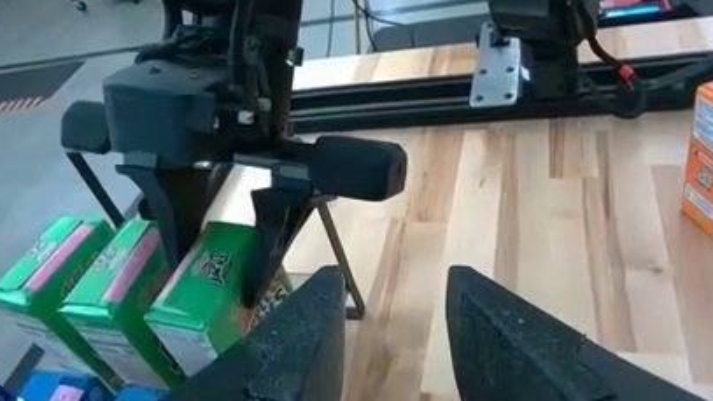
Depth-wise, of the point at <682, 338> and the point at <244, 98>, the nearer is the point at <244, 98>.
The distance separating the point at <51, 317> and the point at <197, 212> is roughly 11.4 centimeters.
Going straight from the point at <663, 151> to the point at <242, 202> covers 42.1 centimeters.
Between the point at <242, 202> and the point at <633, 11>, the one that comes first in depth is the point at <242, 202>.
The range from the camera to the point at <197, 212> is 32.7 centimeters.
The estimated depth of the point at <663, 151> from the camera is 52.3 centimeters.
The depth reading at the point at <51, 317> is 34.0 centimeters.
